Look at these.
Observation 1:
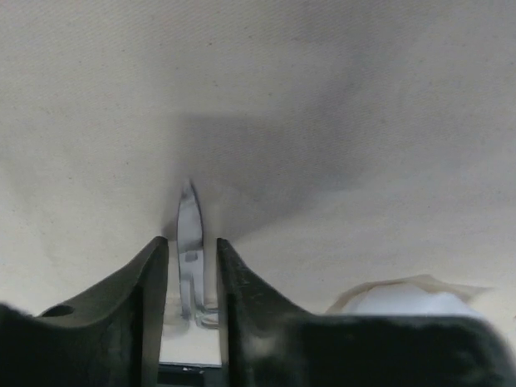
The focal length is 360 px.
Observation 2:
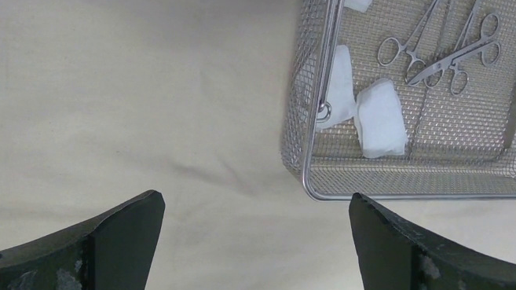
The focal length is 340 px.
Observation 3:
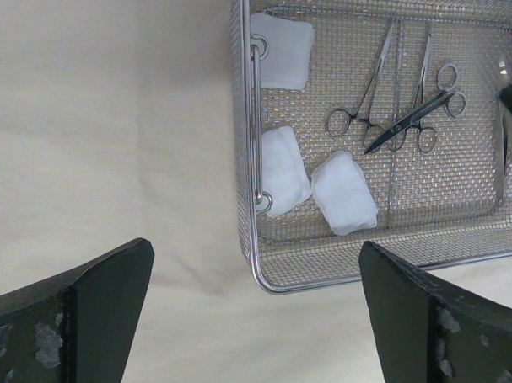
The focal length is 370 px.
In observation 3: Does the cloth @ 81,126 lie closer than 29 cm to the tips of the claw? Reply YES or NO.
YES

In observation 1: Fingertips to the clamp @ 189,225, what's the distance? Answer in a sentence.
The separation between the fingertips and the clamp @ 189,225 measures 1.1 cm.

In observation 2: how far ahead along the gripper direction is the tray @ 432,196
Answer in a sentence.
Counting only the direction the gripper points, the tray @ 432,196 is ahead of the jaw tips by 10.0 cm.

